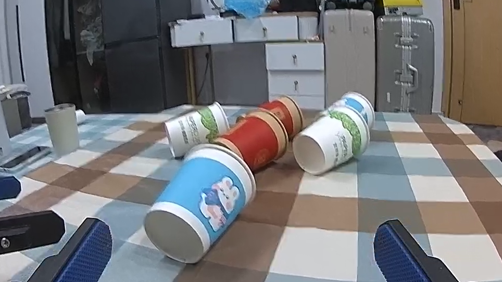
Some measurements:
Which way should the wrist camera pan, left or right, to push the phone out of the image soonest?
right

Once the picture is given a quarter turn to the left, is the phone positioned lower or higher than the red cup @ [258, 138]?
lower

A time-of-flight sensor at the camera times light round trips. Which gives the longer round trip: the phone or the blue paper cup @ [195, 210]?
the phone

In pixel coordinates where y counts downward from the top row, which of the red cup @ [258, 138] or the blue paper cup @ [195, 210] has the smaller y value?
the red cup

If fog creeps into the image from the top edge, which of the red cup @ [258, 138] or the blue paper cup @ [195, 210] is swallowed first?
the red cup

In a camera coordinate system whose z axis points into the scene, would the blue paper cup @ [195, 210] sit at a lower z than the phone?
yes

